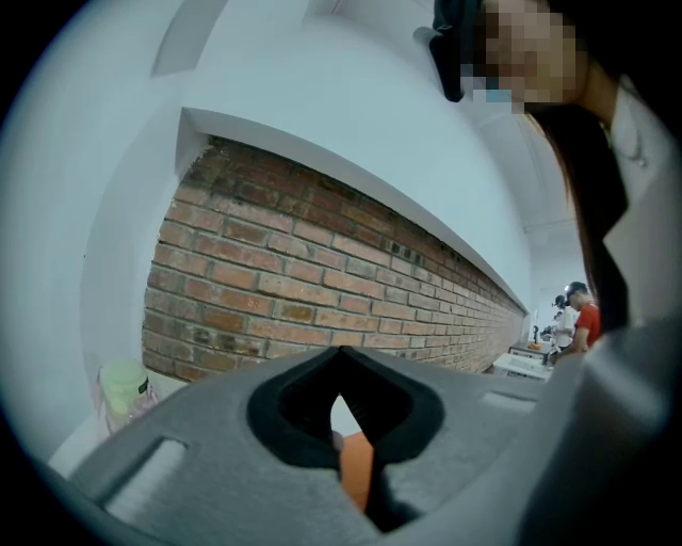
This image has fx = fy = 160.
Input: Is the spot at pixel 307,312 less than 21 centimeters away from where the picture was taken? Return JSON.
Output: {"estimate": false}
Input: Depth of the spot at pixel 406,193 from the viewer, in centimetres? Return JSON.
Output: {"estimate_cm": 43.7}
Input: Give me the difference in range between the spot at pixel 483,328 and the spot at pixel 272,237, the first being farther. I need it in centimetres. Return JSON.
Output: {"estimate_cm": 61.3}
